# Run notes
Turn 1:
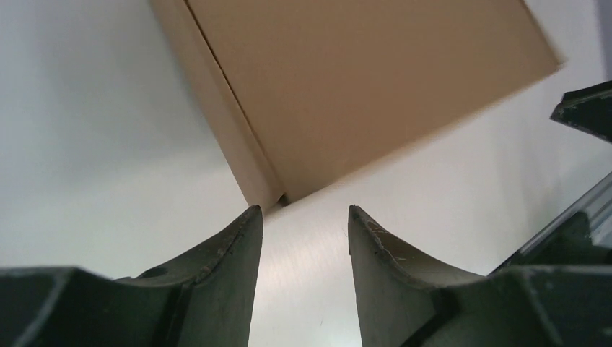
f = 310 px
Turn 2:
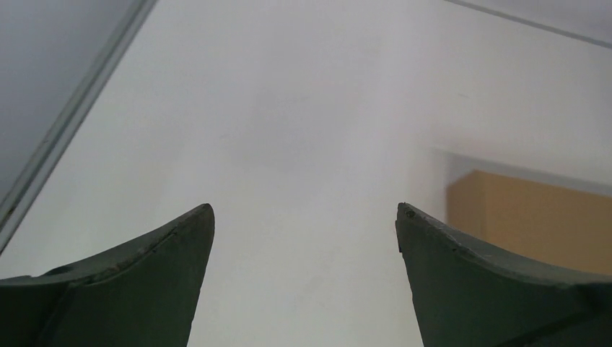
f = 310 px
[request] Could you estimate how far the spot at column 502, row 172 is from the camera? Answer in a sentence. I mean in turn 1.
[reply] The depth is 40.1 cm.
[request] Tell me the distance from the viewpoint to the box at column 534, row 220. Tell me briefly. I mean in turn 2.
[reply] Looks like 30.6 cm.
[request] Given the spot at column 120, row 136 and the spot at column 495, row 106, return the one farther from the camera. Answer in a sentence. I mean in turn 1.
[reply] My answer is the spot at column 495, row 106.
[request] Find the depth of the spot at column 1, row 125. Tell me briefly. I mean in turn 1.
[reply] Approximately 18.4 cm.
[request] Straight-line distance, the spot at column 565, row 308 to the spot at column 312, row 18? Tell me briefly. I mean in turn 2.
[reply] Approximately 47.5 cm.
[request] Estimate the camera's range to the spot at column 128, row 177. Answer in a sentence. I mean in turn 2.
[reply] It's about 34.0 cm away.
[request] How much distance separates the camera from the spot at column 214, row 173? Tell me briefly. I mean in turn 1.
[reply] Estimated at 24.1 cm.
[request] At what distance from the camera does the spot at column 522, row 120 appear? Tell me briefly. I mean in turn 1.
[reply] About 41.7 cm from the camera.
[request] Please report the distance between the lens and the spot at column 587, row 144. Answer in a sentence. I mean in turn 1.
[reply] It's roughly 50.2 cm from the lens.
